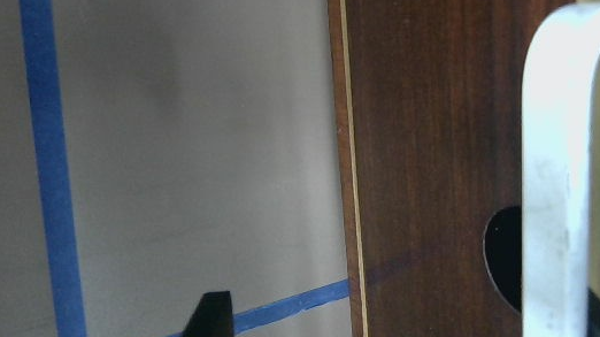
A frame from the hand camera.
Taken left-right from the claw, the white handle at (x=553, y=177) is located 0.032 m right.
Taken left-right from the claw, the drawer at (x=438, y=62) is located 0.020 m right.
The range from the camera to the white handle at (x=553, y=177) is 0.116 m.
